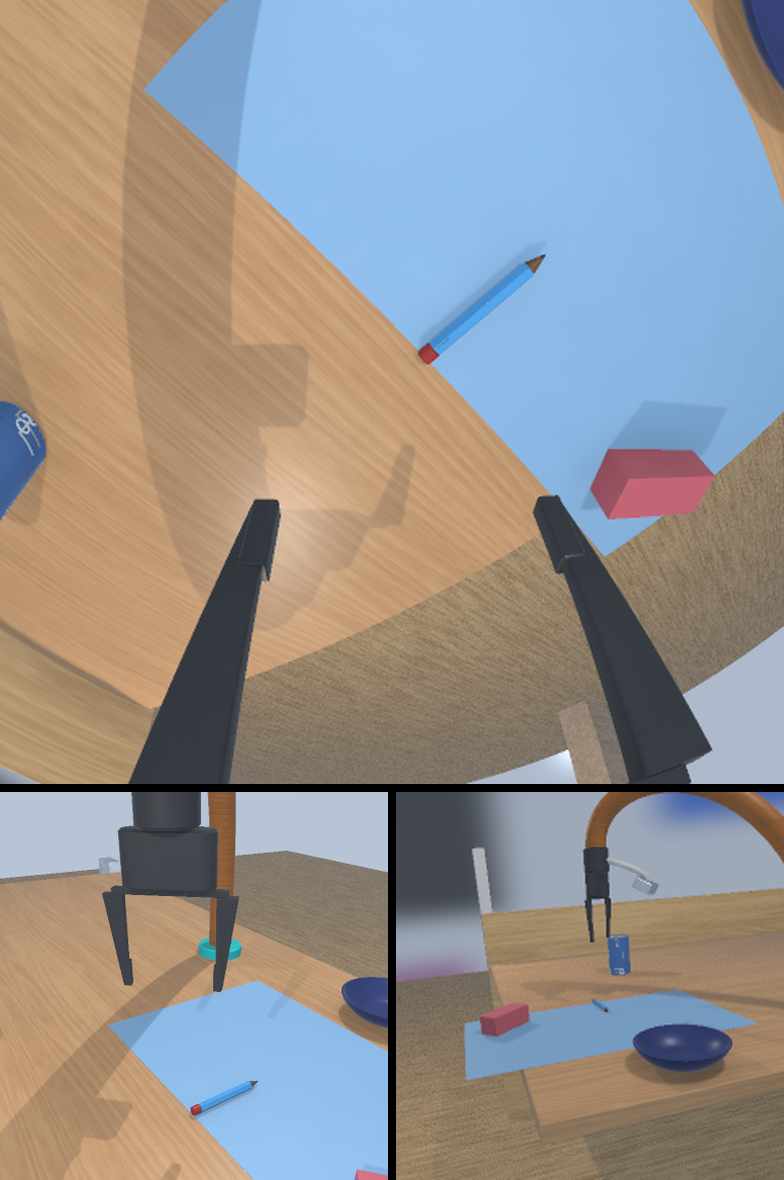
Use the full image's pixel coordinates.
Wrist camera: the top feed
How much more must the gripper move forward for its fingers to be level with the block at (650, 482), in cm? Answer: 11.7cm
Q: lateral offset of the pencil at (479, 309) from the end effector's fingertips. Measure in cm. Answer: 5.3cm to the right
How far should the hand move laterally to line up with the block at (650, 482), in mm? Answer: 204mm to the right
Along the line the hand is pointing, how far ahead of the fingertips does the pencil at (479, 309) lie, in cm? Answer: 14.1cm
